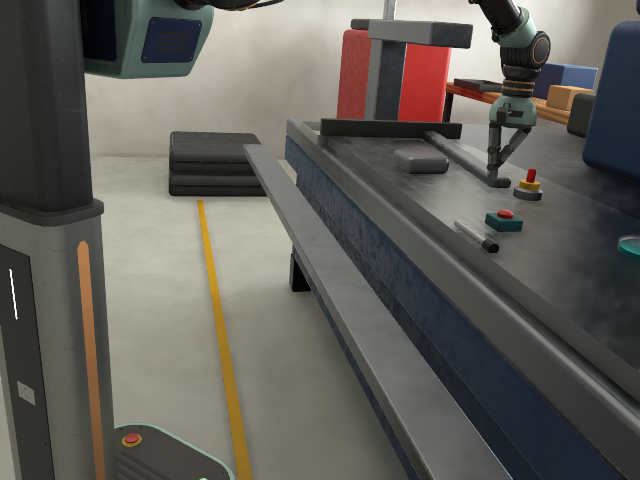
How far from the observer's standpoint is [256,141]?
4588 mm

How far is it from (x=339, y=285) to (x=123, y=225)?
2.736m

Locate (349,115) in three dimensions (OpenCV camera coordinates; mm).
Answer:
(251, -1061, 4841)

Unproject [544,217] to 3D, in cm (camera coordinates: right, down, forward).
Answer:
(50.7, -5.1, 128.4)

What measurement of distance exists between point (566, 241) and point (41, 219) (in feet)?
3.122

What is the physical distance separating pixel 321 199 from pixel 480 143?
2.539 feet

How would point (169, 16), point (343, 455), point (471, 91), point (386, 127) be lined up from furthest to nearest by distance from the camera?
point (471, 91) → point (386, 127) → point (343, 455) → point (169, 16)

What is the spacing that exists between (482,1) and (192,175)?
3.410 meters

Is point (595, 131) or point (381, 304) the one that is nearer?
point (381, 304)

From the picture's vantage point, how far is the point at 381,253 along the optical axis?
1467 millimetres

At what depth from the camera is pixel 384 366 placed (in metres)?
0.883

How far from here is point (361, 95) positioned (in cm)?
452.7

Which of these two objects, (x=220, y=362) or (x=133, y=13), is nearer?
(x=133, y=13)

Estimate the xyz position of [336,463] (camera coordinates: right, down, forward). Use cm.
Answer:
(5.1, 69.0, 175.4)

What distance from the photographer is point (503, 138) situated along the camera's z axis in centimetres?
252.4

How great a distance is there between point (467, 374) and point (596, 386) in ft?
1.074

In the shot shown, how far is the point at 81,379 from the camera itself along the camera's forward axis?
3.100 feet

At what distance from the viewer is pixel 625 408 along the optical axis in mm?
692

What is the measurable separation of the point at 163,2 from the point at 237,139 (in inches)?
150.68

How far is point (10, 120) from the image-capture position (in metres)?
0.824

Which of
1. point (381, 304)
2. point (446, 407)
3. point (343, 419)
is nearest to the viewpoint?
point (446, 407)

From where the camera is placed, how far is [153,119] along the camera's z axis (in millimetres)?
5182

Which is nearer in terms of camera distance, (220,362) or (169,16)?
(169,16)
